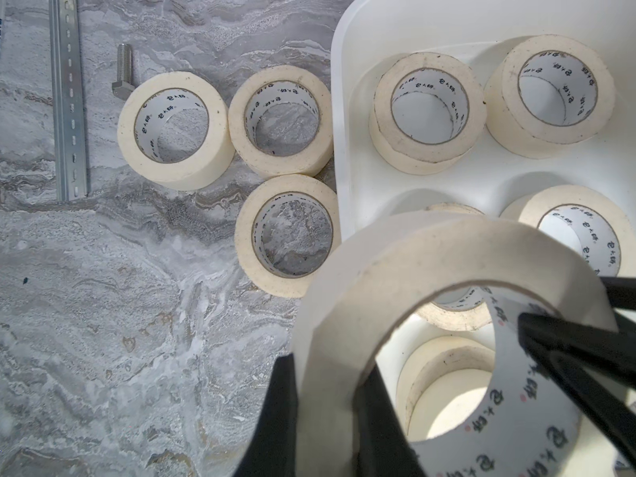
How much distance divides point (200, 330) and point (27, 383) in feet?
0.603

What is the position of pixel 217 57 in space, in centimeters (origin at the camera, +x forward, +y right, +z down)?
(32.7, -12.5, -21.2)

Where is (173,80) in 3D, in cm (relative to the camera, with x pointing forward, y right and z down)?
(28.7, -15.5, -16.0)

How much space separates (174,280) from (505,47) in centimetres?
44.8

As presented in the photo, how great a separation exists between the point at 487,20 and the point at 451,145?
0.445 ft

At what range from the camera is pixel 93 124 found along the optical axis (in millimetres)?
326

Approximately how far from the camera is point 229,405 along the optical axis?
281mm

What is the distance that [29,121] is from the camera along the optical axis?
0.331 m

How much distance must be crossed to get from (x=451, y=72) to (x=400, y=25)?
6.9cm

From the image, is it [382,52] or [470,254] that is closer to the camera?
[470,254]

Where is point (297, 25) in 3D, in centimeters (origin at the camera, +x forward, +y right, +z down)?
(32.5, -2.6, -25.1)

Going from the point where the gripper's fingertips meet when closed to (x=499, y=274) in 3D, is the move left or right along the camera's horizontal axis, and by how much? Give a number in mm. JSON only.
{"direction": "right", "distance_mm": 50}

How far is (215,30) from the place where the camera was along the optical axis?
0.331 m

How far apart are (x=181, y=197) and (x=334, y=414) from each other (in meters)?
0.296

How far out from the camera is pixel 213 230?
0.993 ft

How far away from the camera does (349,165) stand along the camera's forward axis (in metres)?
0.212

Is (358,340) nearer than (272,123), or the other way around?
(358,340)

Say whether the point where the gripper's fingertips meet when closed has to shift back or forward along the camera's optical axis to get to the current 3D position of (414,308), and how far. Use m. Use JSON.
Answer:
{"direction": "back", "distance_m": 0.021}

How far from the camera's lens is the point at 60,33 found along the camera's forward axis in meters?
0.343

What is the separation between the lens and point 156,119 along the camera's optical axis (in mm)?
309

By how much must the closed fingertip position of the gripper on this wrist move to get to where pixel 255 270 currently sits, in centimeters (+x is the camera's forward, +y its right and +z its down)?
(16.1, -6.3, -1.8)

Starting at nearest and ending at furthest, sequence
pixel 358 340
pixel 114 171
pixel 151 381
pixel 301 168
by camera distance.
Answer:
1. pixel 358 340
2. pixel 301 168
3. pixel 151 381
4. pixel 114 171

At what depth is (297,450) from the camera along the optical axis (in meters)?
0.076

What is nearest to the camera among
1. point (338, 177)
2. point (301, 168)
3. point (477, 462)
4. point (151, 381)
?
point (477, 462)

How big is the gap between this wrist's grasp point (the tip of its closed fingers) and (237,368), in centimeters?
22.1

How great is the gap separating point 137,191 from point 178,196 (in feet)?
0.160

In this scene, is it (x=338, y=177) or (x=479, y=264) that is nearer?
(x=479, y=264)
